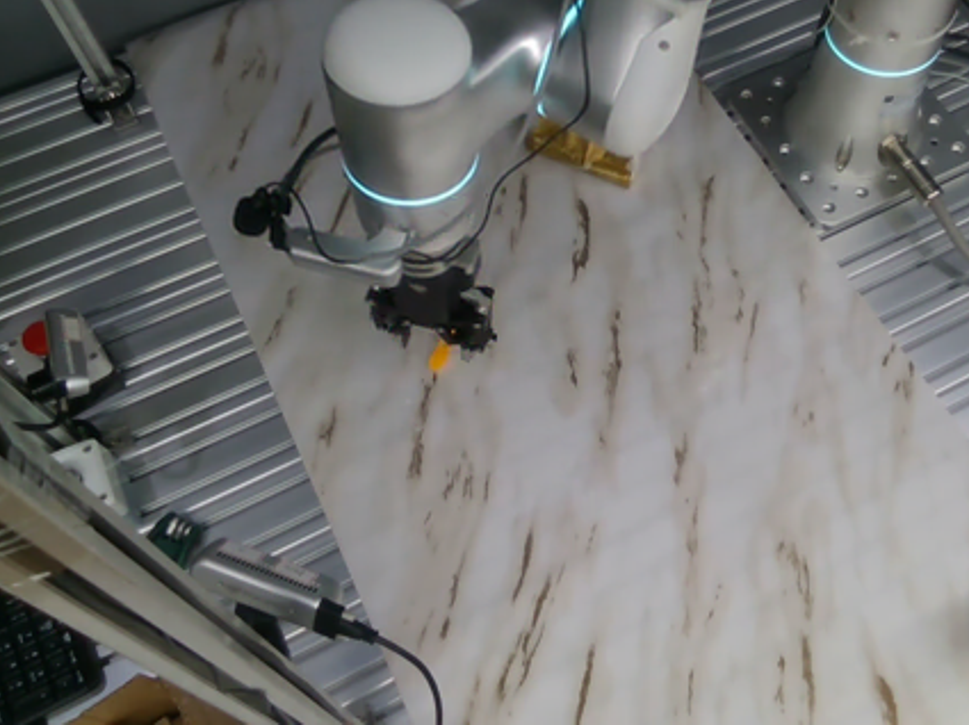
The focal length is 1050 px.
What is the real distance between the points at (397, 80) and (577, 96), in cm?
13.8
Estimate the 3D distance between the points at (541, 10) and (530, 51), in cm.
3.0
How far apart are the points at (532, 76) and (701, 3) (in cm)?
12.7
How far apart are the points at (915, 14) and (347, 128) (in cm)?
58.2
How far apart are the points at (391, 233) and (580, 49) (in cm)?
20.6
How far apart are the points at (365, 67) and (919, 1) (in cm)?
58.4
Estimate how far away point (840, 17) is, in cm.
106.7
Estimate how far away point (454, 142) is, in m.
0.728
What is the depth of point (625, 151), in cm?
75.8
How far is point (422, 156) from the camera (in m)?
0.717
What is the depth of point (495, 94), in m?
0.726
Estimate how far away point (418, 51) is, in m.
0.639
